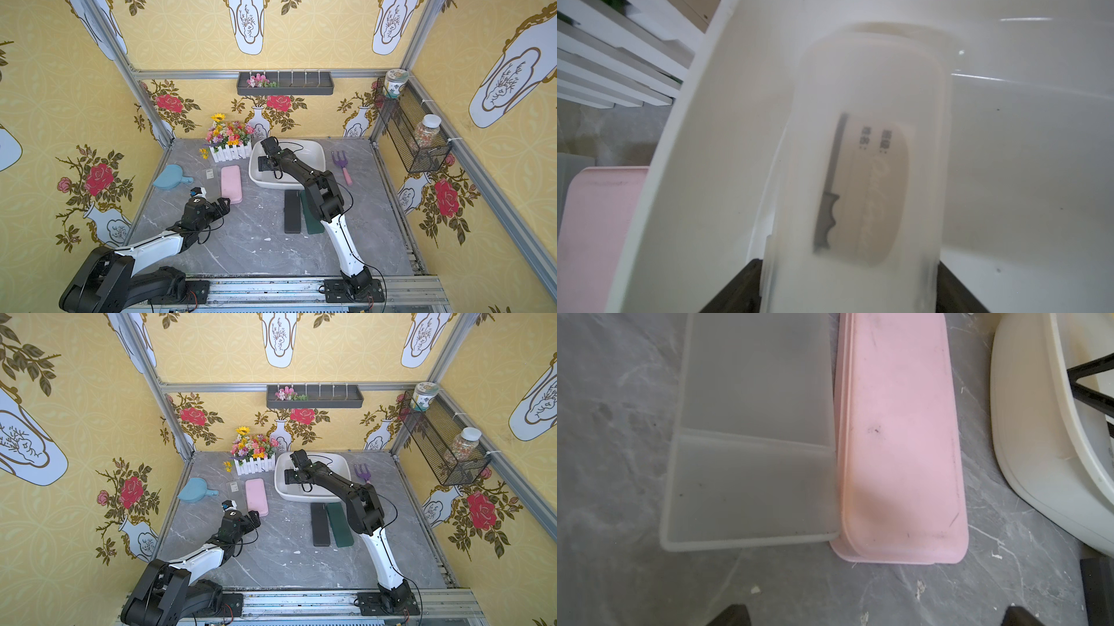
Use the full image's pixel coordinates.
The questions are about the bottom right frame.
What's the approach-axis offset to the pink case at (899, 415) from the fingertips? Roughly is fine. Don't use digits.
ten centimetres
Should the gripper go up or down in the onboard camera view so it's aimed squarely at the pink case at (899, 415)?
up
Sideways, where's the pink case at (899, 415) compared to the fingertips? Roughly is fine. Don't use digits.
right two centimetres
